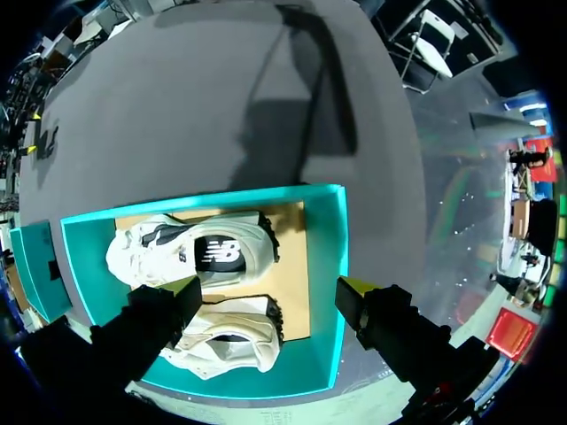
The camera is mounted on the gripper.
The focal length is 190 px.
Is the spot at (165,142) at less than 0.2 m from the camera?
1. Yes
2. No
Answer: 2
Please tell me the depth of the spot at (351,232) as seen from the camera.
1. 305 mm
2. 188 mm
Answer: 1
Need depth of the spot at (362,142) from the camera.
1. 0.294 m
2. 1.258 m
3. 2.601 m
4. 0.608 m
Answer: 1
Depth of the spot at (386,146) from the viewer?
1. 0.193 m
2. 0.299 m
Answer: 2
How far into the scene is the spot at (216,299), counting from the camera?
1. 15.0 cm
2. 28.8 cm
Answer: 2
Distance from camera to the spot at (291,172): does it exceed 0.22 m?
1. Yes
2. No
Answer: 1
